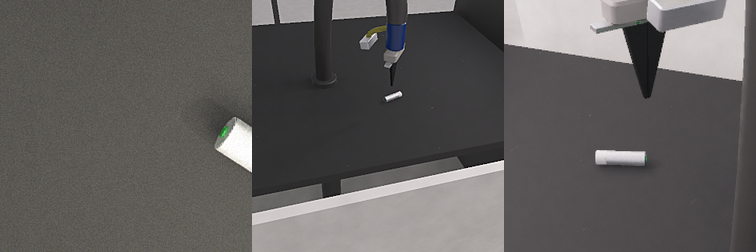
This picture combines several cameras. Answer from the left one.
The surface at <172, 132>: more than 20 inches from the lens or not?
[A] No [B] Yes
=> A
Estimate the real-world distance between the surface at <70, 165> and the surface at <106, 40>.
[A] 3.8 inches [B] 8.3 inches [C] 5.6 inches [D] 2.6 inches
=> D
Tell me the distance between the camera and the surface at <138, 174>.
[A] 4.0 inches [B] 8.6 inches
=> B
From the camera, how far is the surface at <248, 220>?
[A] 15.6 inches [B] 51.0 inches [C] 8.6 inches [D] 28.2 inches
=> C
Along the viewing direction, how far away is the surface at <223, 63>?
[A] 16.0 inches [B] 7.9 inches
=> B
